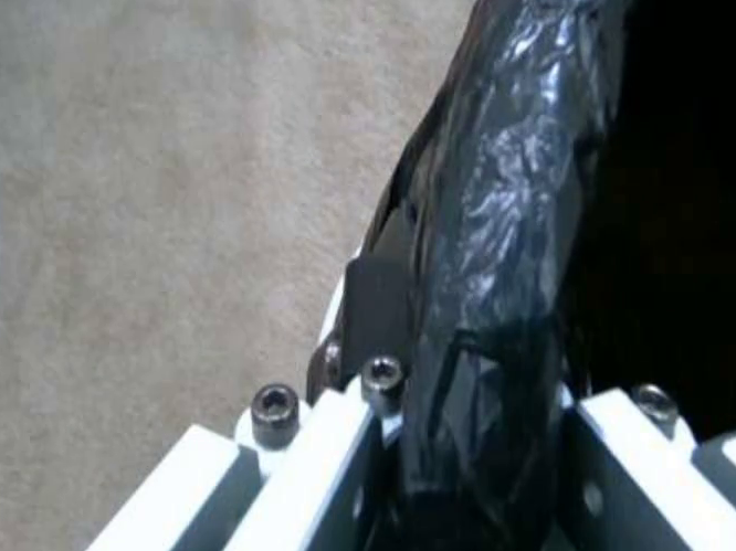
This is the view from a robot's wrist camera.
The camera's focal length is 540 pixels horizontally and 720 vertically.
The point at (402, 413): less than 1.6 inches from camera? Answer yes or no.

no

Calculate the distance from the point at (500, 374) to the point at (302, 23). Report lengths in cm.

68.4 centimetres

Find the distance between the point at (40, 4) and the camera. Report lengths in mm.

642 millimetres

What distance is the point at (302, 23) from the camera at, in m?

0.699 metres

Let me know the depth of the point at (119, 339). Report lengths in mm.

496 millimetres

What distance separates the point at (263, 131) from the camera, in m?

0.619 metres

